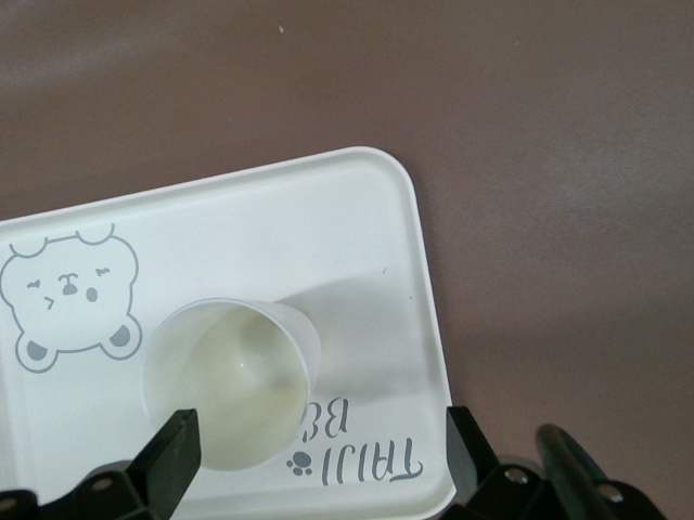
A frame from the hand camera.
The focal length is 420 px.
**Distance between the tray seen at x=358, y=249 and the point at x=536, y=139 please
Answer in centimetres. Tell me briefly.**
They're about 12.4 centimeters apart.

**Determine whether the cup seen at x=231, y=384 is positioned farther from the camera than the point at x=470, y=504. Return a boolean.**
True

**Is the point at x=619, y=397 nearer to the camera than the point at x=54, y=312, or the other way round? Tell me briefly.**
Closer: the point at x=619, y=397

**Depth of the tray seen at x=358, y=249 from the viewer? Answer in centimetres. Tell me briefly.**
Close to 25.6 centimeters.

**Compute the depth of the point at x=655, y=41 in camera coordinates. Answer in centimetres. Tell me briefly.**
Approximately 24.1 centimeters.

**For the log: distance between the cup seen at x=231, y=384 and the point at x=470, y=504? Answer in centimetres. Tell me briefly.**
About 19.3 centimeters apart.

